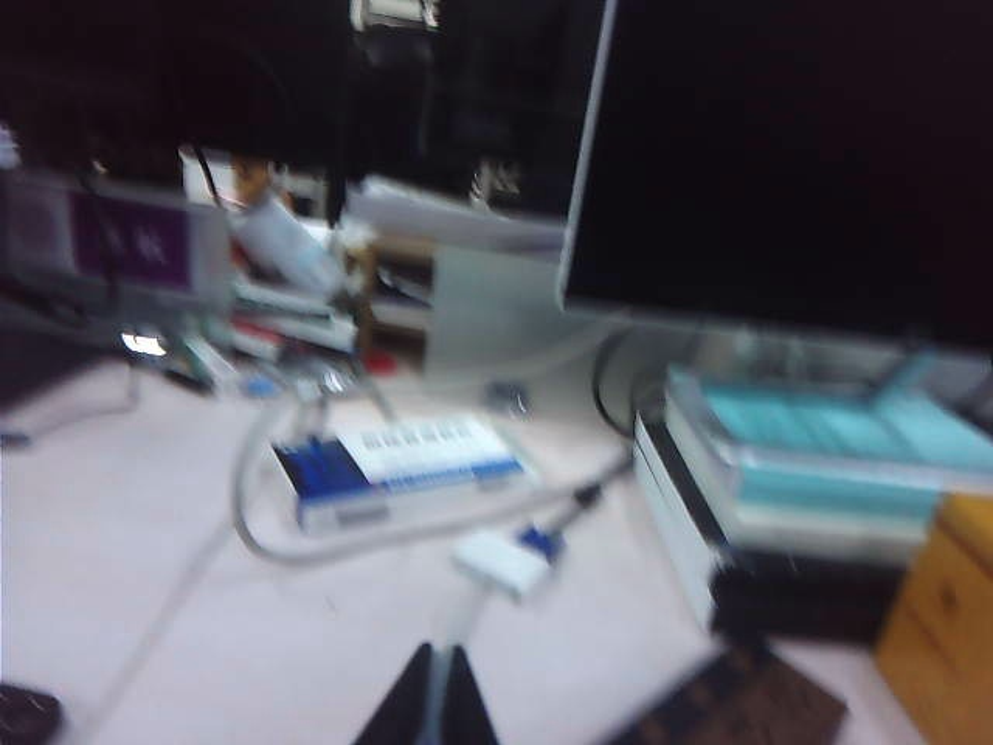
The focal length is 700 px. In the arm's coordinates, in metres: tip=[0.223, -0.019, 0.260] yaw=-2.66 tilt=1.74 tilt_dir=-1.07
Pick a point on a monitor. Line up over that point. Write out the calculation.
Monitor: pixel (787, 155)
Going straight down, the gripper lands: below the image
Error right in the image ≈ 0.177 m
Error up in the image ≈ 0.401 m
Image right, in the arm's axes = (cos(yaw), sin(yaw)) = (cos(-2.66), sin(-2.66)) = (-0.886, -0.463)
Image up, in the arm's axes = (-sin(yaw), cos(yaw)) = (0.463, -0.886)
Move = error right * image right + error up * image up = 0.177 * (-0.886, -0.463) + 0.401 * (0.463, -0.886) = (0.029, -0.437) m
Target = tip + move = (0.223, -0.019) + (0.029, -0.437) = (0.252, -0.456) m
Distance to move = sqrt(0.029^2 + (-0.437)^2) = 0.438 m
Already lined up (within 0.02 m)? 0.438 >= 0.02, so no
